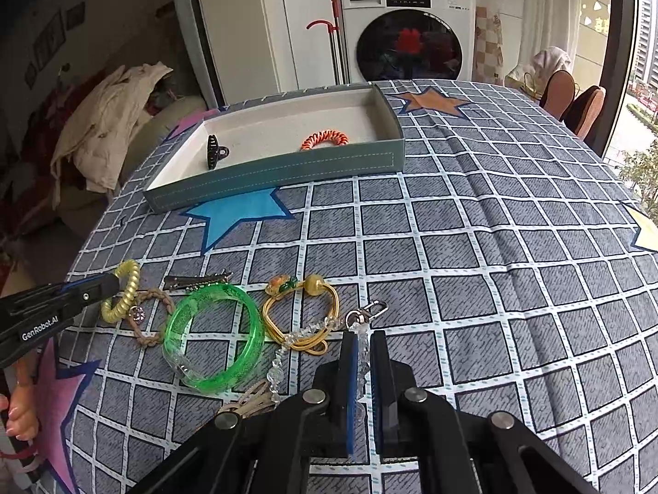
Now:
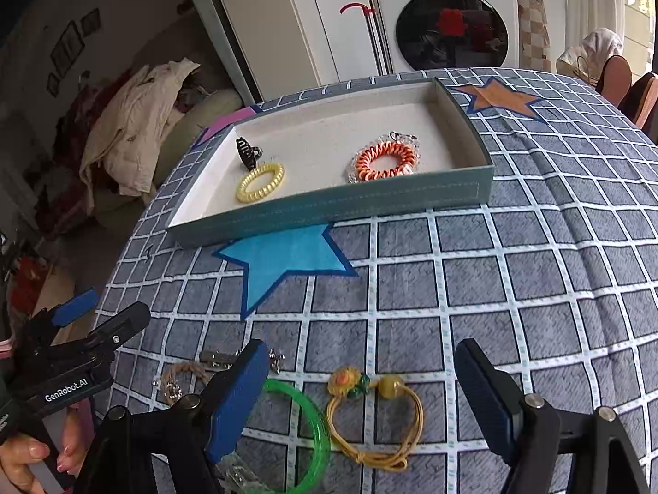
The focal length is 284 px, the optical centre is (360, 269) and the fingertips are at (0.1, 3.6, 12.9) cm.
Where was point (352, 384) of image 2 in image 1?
[283, 282]
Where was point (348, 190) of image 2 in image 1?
[291, 157]
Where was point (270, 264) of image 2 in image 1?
[228, 216]
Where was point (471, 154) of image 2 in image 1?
[392, 136]
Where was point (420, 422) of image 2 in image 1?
[336, 308]
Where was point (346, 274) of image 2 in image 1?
[286, 218]
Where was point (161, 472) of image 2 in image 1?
[115, 391]
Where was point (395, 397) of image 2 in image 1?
[317, 293]
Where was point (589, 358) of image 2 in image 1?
[488, 272]
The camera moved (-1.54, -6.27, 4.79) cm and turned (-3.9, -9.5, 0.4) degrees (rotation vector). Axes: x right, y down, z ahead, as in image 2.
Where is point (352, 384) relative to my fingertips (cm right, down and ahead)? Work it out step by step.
Same point in image 1: (283, 282)
Lens distortion: small
Corrected for the turn = (283, 282) rotated by (3.9, 9.5, -0.4) degrees = (332, 263)
Parallax in y = 263 − 384 = -121 px
Pixels from centre = 263 − 269 = -6 px
Depth = (focal length × move down − pixels from centre × move ahead) / parallax = (284 × (-6.27) − (-6) × 4.79) / (-121) = (-1780.68 − (-28.74)) / (-121) = -1751.94 / (-121) = 14.5 cm
Right of the camera ≈ -0.5 cm
Down from the camera ≈ 6.2 cm
From the fingertips = (right, down, depth) − fingertips = (-0.5, 6.2, 14.5) − (0.1, 3.6, 12.9) = (-0.6, 2.6, 1.6) cm
Would the fingertips close on that exact spot? no
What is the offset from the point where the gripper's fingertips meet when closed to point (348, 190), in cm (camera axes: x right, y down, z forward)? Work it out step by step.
Same point in image 1: (291, 157)
Lens distortion: too large to triangulate
Depth by eye ≈ 19.2 cm
Right of the camera ≈ -0.8 cm
Down from the camera ≈ -5.5 cm
From the fingertips = (right, down, depth) − fingertips = (-0.8, -5.5, 19.2) − (0.1, 3.6, 12.9) = (-0.9, -9.1, 6.3) cm
Would the fingertips close on that exact spot? no
